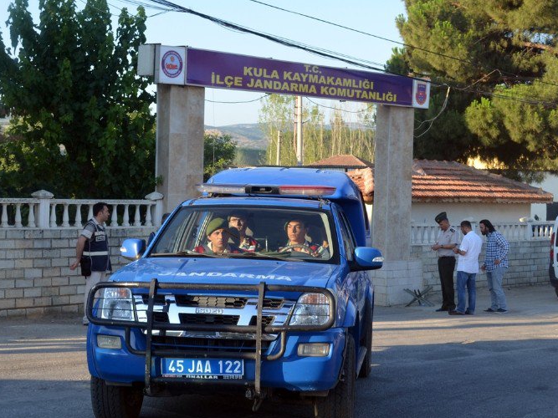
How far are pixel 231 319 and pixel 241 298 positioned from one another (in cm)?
16

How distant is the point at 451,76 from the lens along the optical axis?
31.4 meters

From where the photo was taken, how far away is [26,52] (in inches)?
642

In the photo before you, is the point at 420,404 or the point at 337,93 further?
the point at 337,93

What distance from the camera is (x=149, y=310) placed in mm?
6031

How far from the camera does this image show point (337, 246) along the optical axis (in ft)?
24.0

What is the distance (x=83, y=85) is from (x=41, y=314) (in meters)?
4.48

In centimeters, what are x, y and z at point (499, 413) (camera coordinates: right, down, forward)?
(189, 176, 771)

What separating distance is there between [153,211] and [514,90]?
685 inches

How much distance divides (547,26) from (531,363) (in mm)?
21294

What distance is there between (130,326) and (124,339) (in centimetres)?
11

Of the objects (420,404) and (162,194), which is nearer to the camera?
(420,404)

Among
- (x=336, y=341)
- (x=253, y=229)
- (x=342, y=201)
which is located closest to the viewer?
(x=336, y=341)

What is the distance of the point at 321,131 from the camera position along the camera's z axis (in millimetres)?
65698

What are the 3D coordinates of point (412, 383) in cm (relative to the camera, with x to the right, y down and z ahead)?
(134, 176, 904)

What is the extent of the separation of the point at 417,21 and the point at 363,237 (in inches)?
896

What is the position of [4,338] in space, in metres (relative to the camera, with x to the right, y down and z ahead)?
(-3.56, 1.69, 11.60)

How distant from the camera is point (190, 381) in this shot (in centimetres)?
599

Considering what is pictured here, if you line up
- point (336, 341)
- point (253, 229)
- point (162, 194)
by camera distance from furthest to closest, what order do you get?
1. point (162, 194)
2. point (253, 229)
3. point (336, 341)

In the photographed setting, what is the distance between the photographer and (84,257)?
12.6 m

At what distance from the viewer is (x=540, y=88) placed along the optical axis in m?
29.1

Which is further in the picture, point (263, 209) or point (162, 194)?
point (162, 194)

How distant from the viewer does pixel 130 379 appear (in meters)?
6.14
